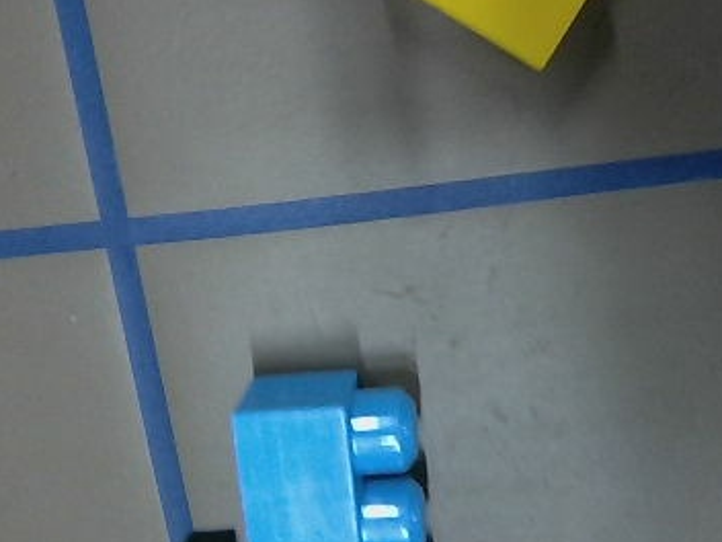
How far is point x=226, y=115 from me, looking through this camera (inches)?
12.2
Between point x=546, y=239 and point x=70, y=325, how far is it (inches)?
6.5
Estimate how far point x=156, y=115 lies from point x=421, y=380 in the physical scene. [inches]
4.9
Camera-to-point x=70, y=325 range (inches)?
13.3
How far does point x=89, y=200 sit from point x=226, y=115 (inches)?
2.1
